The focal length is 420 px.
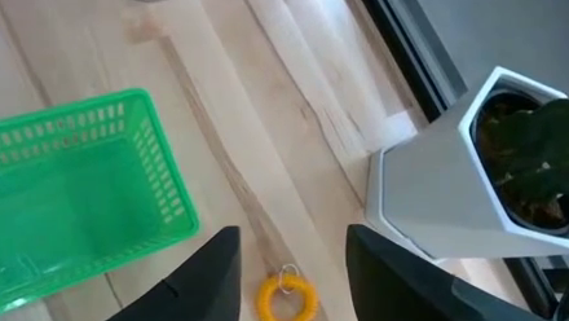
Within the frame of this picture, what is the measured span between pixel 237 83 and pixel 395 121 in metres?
0.174

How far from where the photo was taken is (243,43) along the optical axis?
0.409m

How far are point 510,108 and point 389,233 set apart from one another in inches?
5.64

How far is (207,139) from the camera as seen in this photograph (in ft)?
1.200

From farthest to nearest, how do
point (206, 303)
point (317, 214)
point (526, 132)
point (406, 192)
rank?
point (317, 214), point (406, 192), point (526, 132), point (206, 303)

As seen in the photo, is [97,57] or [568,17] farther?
[568,17]

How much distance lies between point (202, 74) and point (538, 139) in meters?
0.270

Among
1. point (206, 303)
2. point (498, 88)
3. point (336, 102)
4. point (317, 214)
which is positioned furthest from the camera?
point (336, 102)

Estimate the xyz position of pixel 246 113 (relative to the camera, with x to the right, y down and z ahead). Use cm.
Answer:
(-3.6, -4.3, 38.8)

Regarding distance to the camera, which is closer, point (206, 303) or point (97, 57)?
point (206, 303)

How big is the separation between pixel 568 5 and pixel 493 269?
242.5 centimetres

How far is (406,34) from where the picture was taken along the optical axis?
18.64 inches

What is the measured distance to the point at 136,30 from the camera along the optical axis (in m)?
0.370

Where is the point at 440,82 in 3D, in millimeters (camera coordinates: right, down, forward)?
(171, -86, 476)

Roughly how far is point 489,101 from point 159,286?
1.053 feet

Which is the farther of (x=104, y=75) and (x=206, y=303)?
(x=104, y=75)

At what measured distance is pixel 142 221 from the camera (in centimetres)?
32.2

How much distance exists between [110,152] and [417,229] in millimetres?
260

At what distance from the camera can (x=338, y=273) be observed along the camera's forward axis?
376mm

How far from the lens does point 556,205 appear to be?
12.58 inches

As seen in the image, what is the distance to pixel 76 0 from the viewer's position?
1.168 feet

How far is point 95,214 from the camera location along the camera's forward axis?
311 millimetres

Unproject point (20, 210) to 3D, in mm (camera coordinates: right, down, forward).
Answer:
(-191, 36, 291)
